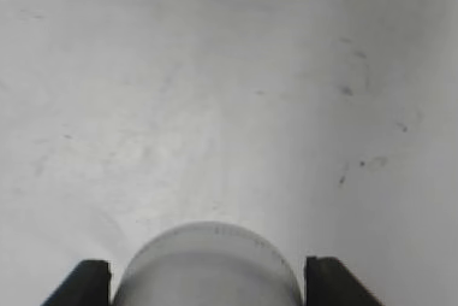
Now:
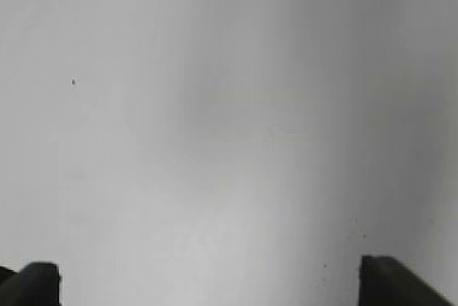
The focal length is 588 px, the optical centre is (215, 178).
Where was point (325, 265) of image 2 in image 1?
out of view
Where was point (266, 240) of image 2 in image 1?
out of view
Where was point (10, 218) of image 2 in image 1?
out of view
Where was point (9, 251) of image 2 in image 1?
out of view
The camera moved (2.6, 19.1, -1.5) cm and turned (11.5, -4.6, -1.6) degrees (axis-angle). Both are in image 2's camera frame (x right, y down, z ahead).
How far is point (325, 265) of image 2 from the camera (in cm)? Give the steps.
In image 1: out of view, so can't triangulate
Depth: about 27.0 cm
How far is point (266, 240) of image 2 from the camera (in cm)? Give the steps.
In image 1: out of view, so can't triangulate
Depth: about 27.1 cm
